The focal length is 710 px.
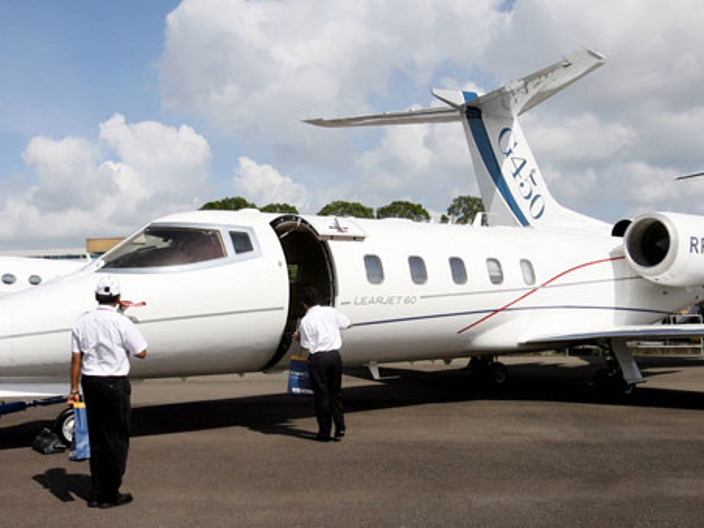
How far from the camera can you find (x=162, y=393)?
1230 centimetres

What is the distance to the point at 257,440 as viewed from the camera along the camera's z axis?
7.87 metres

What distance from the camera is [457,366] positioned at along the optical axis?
17.6 metres

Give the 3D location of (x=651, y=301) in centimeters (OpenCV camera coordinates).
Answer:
(547, 68, 1309)

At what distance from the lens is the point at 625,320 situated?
1267cm

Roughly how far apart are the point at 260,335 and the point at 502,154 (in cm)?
1362

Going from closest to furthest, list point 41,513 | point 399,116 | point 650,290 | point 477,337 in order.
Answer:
point 41,513, point 477,337, point 650,290, point 399,116

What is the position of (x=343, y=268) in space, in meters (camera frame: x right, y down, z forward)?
(-0.11, 0.06, 8.92)

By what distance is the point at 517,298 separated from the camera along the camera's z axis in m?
11.0

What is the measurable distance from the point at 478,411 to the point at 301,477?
4514 millimetres

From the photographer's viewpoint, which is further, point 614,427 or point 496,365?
point 496,365

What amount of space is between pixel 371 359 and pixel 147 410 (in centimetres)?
335

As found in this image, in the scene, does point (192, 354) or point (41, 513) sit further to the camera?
point (192, 354)

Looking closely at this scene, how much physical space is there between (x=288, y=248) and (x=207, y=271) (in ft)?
11.5

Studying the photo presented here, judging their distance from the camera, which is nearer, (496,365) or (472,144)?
(496,365)

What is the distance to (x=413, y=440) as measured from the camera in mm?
7928

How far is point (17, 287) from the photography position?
23678 mm

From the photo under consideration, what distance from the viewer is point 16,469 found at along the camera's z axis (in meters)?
6.45

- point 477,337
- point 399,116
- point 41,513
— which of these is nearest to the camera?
point 41,513

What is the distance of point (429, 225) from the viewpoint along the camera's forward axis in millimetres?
11040

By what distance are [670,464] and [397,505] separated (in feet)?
9.69

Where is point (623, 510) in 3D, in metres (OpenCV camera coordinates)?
(1.99, 1.80, 5.27)

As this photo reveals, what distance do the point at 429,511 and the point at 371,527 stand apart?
56 centimetres
